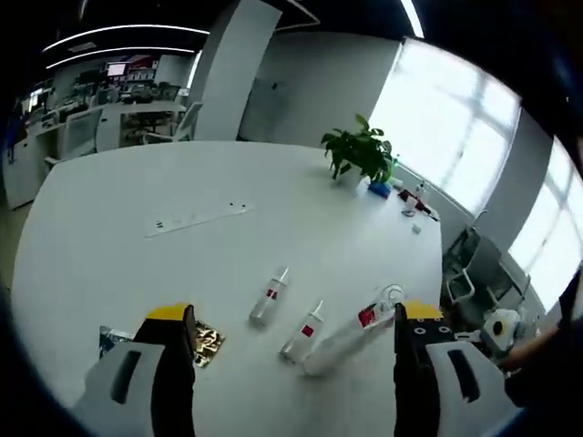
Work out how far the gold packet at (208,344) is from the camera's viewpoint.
20.4 cm
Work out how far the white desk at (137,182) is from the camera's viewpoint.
41.9 cm
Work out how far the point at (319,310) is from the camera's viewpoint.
28.5 cm
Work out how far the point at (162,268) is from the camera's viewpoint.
27.1 cm
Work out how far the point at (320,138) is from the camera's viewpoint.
258.9 cm
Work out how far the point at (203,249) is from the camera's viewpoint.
34.3 cm
